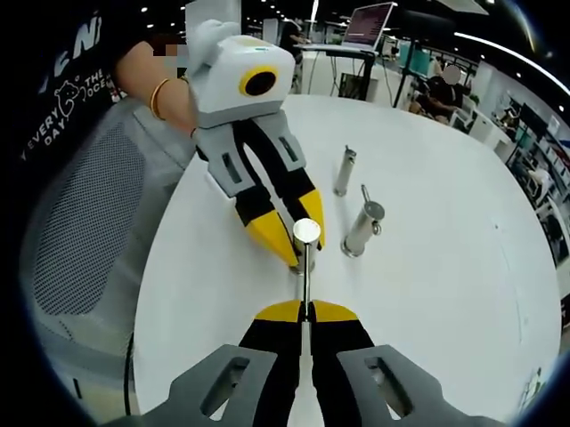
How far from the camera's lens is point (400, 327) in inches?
5.57

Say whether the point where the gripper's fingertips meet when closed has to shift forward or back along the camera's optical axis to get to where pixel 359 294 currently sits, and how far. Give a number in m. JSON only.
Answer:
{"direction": "forward", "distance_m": 0.038}

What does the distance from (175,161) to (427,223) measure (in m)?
0.43

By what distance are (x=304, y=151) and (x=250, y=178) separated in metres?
0.18

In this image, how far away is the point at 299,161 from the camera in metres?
0.15

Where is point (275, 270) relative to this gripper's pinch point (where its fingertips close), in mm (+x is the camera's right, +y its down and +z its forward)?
(-25, -10, 51)

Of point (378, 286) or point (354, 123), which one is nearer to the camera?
point (378, 286)

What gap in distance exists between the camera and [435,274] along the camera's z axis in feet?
0.57

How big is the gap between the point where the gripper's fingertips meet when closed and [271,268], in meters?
0.06

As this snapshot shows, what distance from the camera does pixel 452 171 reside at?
0.31 meters

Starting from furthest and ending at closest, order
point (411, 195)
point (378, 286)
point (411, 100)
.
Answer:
1. point (411, 100)
2. point (411, 195)
3. point (378, 286)

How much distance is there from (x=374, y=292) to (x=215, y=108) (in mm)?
207

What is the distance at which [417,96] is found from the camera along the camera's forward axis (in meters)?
1.57

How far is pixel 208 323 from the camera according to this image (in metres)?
0.14

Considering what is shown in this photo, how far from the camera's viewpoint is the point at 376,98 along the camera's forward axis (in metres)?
1.64

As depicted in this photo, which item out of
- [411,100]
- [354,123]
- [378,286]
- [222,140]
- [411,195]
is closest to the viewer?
[222,140]

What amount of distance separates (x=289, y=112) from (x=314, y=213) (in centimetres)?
34.3

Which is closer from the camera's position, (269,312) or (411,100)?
(269,312)

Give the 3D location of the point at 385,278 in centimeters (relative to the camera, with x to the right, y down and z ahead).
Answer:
(9.1, 6.3, 17.3)

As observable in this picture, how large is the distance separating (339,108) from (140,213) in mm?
503

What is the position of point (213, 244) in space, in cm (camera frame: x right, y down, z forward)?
(-9.1, 2.9, 19.0)

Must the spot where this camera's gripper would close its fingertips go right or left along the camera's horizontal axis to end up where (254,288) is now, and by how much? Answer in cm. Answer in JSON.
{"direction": "left", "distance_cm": 4.4}

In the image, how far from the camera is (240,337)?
13.6 cm

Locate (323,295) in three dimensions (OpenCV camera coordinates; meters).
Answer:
(0.025, 0.072, 0.163)

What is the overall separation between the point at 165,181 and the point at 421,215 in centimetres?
41.9

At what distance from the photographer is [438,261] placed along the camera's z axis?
18.3cm

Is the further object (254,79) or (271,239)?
(271,239)
